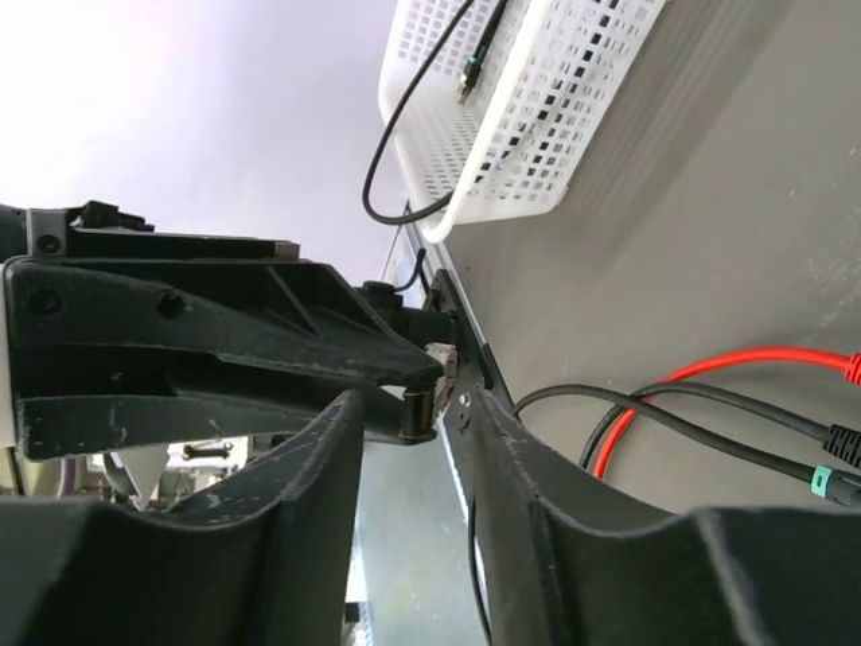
Operator: What's the sideways correction so the jaws line up with the plug at (838, 485)? Measure in cm.
Robot: That's 15.1 cm right.
Operator: side-to-side offset of the basket at (506, 148) from fingertips
Measure in cm.
Robot: It's 5.5 cm right.
Operator: Going 10 cm along the direction the fingers point: short of the basket at (506, 148) still? Reply YES or NO.
Robot: YES
